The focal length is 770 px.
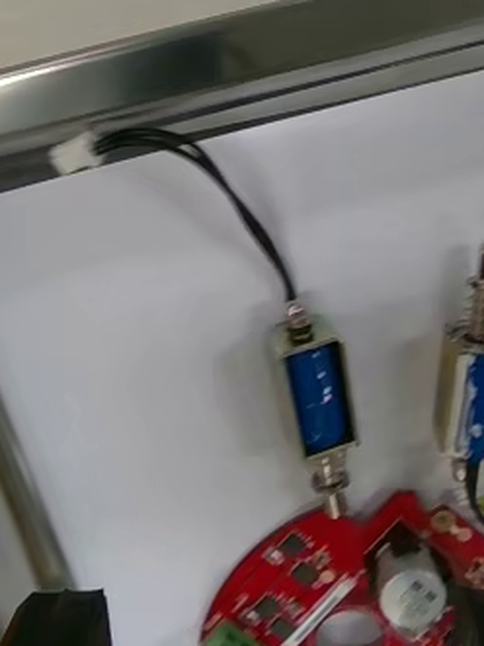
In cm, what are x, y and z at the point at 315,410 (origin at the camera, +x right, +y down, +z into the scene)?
(1.7, 2.0, 17.5)

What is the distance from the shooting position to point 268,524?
20.3 centimetres

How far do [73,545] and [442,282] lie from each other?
112mm

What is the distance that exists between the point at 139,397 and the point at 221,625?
6.9 cm

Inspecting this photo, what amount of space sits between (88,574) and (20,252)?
0.09 meters

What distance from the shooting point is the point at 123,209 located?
16.8 cm

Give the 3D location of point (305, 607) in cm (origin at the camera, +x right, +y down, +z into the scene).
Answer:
(1.7, 7.5, 20.9)

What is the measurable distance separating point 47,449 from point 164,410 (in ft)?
0.10

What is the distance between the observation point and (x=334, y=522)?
20.2 cm

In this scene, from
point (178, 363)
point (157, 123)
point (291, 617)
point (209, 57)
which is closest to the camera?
point (209, 57)

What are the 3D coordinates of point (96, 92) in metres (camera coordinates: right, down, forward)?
(-0.025, -0.040, 0.130)

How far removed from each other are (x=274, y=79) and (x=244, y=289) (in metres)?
0.06

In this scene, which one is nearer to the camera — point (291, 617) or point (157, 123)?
point (157, 123)

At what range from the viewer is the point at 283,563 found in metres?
0.20

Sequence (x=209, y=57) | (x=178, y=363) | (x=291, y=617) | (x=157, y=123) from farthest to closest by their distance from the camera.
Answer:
(x=291, y=617) → (x=178, y=363) → (x=157, y=123) → (x=209, y=57)

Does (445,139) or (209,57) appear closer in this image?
(209,57)

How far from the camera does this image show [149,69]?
0.426ft

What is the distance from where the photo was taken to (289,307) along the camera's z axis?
178 mm

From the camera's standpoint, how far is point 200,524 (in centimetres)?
20.1

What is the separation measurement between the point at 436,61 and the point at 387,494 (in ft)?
0.36

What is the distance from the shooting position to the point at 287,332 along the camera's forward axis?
17.5 centimetres

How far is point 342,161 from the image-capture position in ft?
0.55

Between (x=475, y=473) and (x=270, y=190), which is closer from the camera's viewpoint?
(x=270, y=190)
